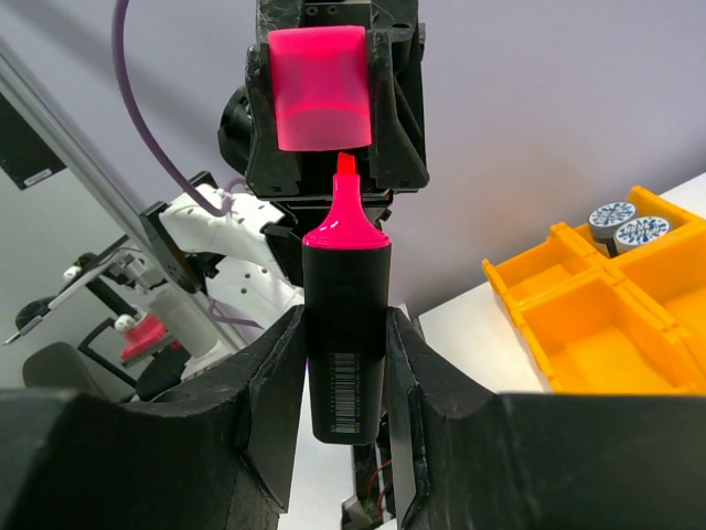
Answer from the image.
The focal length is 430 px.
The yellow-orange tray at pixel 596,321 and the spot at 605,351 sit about 40 mm from each other.
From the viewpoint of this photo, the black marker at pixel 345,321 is 137 mm away.
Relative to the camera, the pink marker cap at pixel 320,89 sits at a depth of 117 mm.
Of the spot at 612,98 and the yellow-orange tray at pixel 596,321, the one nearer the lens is the yellow-orange tray at pixel 596,321.
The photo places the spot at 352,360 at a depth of 143 mm.
